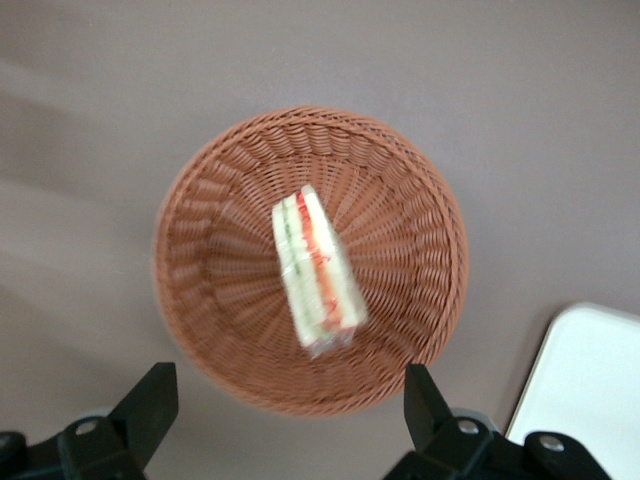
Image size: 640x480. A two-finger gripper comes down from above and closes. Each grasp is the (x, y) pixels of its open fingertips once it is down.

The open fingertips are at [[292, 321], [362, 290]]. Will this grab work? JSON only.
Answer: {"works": true}

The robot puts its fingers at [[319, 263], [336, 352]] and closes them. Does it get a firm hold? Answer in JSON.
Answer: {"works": false, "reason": "slips"}

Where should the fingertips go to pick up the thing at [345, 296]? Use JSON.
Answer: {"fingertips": [[292, 323], [361, 288]]}

